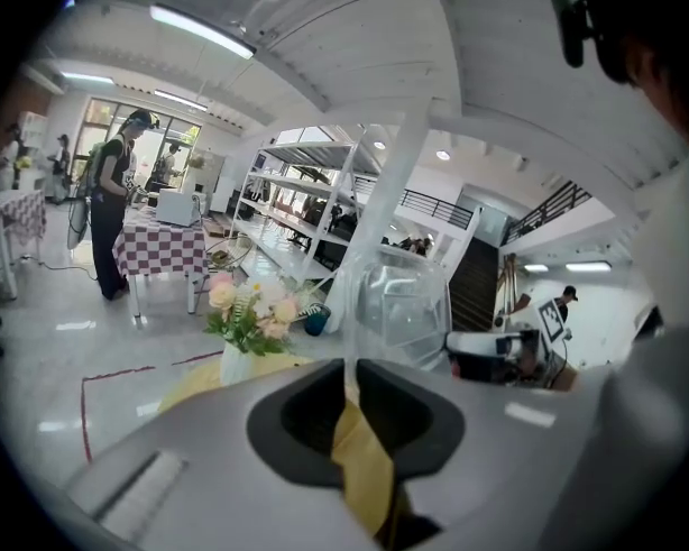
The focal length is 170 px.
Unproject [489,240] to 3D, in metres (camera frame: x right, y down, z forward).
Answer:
(5.596, -1.349, 5.225)

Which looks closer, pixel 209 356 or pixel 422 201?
pixel 209 356

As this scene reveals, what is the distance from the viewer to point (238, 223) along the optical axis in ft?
7.605

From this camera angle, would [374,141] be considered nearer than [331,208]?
No

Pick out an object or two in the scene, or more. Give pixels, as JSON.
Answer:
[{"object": "container", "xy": [405, 309]}, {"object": "standing person", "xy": [111, 214]}, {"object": "checkered table", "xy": [158, 248]}]

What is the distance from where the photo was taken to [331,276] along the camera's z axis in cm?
179.4

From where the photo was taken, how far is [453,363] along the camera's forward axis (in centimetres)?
19.4

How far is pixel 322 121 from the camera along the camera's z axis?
6.959 feet

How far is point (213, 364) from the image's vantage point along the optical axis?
0.381 m

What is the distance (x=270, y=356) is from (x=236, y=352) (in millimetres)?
283

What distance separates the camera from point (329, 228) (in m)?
2.077

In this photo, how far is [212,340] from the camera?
112.4 centimetres

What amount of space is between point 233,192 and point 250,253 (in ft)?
10.255

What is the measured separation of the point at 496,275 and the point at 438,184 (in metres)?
4.528

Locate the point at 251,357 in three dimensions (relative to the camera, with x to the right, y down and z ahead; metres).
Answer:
(-0.182, 0.161, 0.290)

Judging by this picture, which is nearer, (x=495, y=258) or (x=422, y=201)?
(x=495, y=258)

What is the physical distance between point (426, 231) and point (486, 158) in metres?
4.100

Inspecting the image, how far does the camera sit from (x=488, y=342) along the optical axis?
0.505ft
